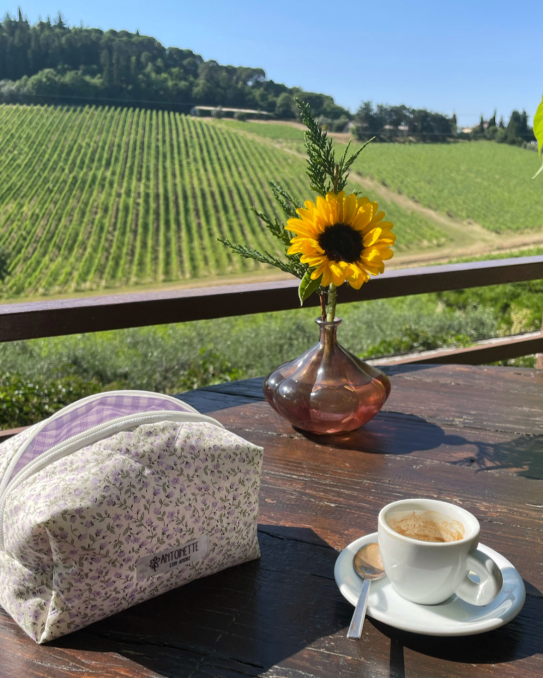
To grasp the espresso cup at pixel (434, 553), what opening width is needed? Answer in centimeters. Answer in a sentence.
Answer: I'd put it at 6.6 cm.
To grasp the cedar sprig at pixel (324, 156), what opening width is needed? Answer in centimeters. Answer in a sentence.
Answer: I'd put it at 6.7 cm.
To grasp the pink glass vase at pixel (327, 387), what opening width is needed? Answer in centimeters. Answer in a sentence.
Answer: I'd put it at 11.1 cm.
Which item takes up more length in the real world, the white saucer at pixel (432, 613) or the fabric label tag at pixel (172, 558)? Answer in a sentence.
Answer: my pick is the white saucer
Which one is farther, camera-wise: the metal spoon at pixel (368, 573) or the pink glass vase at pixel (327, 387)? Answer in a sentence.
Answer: I'd go with the pink glass vase.
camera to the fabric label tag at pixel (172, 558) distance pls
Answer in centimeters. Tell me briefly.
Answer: Around 48.8 cm.
